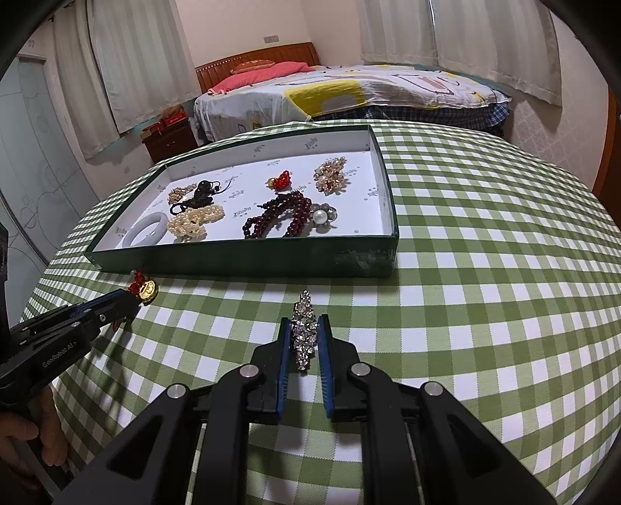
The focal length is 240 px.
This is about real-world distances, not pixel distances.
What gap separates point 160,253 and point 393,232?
165 millimetres

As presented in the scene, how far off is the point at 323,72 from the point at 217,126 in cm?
72.9

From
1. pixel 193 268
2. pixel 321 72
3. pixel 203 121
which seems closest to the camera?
pixel 193 268

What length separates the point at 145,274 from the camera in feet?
0.640

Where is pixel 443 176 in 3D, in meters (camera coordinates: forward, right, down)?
(0.213, 0.153, -0.098)

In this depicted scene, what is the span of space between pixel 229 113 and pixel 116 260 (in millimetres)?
945

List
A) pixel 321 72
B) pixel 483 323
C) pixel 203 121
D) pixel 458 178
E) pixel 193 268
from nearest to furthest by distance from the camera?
pixel 483 323, pixel 193 268, pixel 458 178, pixel 321 72, pixel 203 121

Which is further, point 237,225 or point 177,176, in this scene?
point 177,176

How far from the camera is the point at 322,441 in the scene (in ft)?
0.294

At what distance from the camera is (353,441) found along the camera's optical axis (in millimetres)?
87

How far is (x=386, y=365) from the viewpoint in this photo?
109 mm

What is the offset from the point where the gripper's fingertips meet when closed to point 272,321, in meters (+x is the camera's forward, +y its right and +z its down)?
(0.011, -0.019, -0.003)

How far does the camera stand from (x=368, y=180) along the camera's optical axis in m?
0.222

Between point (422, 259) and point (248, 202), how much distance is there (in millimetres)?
173

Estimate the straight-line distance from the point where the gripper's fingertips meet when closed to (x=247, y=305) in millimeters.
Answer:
44

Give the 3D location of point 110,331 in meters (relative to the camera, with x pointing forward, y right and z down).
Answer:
(0.156, -0.173, 0.059)

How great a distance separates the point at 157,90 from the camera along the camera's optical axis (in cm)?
147.6

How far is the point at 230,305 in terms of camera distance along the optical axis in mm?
153

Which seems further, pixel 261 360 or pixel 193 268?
pixel 193 268

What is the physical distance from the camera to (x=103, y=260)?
194 millimetres

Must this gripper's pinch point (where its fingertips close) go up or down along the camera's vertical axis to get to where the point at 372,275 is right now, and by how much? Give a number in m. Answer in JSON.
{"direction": "up", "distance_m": 0.031}

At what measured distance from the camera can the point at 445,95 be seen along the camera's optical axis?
2.026ft

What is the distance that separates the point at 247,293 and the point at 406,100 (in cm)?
76.4

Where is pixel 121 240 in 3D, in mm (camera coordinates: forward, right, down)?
(257, -250, -36)

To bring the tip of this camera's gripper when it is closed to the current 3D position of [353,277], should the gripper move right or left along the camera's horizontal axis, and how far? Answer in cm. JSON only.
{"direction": "right", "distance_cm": 3.1}

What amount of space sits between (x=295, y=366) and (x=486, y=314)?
11.8 cm
